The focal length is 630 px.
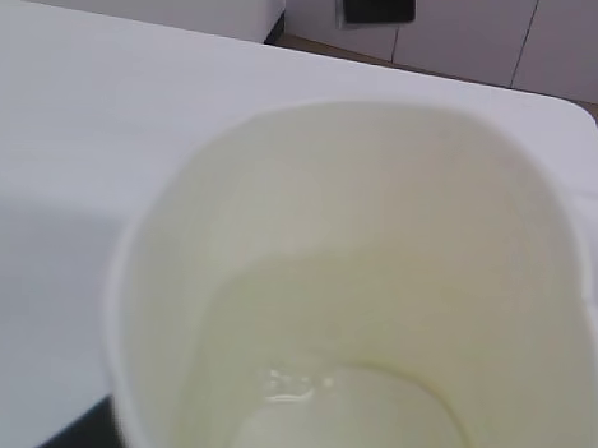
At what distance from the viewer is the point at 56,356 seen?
264 millimetres

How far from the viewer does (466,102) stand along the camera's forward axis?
0.46 m

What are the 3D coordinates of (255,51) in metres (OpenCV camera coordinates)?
(-0.034, -0.137, 0.499)

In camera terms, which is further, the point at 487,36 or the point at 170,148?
the point at 487,36

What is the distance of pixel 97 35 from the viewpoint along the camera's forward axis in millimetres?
495

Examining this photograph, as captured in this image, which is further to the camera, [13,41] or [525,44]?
[525,44]

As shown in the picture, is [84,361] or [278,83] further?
[278,83]

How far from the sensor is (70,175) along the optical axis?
0.36 metres

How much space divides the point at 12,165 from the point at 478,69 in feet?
6.25

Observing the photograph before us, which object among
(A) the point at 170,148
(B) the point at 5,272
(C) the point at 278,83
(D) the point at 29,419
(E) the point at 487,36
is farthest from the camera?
(E) the point at 487,36

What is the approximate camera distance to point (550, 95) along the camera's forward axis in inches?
80.98

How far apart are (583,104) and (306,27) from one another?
3.157 ft

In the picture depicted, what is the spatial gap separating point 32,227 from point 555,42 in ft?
6.44

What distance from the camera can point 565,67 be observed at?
1.99 m

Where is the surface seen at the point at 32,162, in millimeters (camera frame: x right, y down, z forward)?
(-149, -35, 364)

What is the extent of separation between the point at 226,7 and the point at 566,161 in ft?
4.05

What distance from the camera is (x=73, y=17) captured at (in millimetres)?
515

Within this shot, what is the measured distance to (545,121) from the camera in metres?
0.45

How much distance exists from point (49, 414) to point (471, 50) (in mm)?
1981

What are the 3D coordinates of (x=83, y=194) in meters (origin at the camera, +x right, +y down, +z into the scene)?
(-0.115, -0.016, 0.346)

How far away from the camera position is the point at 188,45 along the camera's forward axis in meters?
0.49

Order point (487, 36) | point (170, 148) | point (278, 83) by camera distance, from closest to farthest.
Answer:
1. point (170, 148)
2. point (278, 83)
3. point (487, 36)

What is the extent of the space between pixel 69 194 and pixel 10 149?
0.06 meters
